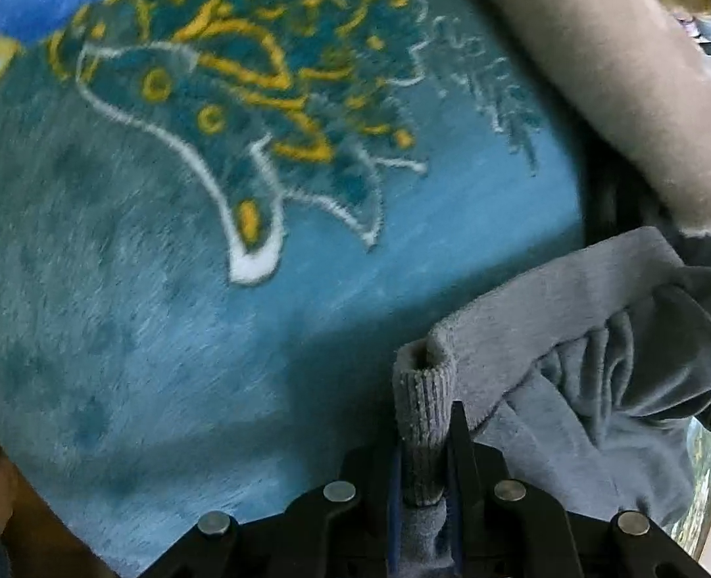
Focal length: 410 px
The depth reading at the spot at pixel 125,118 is 9.2 centimetres.
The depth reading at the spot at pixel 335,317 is 12.8 centimetres.
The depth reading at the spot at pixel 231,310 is 10.9 centimetres.
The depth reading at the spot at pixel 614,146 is 21.2 centimetres.
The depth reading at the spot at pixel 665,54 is 16.7 centimetres.
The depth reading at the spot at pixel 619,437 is 21.1 centimetres.
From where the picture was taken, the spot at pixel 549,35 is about 17.7 centimetres away.
